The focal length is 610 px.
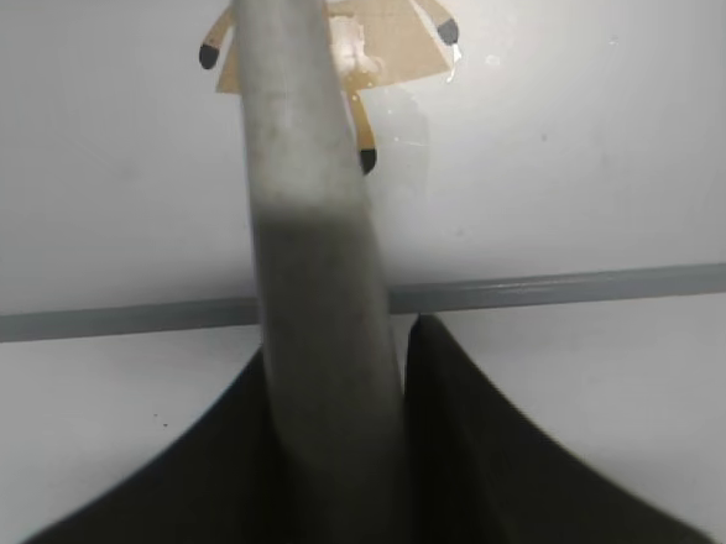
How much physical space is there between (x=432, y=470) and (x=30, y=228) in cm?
14.2

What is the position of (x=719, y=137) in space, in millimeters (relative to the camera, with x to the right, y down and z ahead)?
(91, -34, 155)

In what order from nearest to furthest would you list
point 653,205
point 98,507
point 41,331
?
1. point 98,507
2. point 653,205
3. point 41,331

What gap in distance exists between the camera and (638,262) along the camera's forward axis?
163 mm

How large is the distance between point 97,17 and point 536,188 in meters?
0.127

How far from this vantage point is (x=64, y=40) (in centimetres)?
16.5

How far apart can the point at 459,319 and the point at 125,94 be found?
0.112m

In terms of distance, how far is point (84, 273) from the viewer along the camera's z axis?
178mm

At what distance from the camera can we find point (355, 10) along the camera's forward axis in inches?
6.15

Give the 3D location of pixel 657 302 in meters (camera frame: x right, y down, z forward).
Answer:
(0.080, 0.008, 0.168)

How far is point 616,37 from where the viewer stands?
152mm

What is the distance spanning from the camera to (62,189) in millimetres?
174

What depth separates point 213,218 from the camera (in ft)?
0.561

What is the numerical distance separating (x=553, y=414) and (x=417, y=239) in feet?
0.211

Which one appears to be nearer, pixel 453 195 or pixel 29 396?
pixel 453 195

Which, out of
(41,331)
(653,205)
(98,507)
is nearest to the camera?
(98,507)

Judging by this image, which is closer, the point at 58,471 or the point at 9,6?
the point at 9,6

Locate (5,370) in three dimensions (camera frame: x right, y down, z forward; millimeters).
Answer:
(-110, 30, 190)

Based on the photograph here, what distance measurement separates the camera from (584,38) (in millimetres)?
153

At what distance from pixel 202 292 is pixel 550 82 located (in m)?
0.112

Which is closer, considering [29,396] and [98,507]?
[98,507]

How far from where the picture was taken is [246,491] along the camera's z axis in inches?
2.68

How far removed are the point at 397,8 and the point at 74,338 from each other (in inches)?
5.23
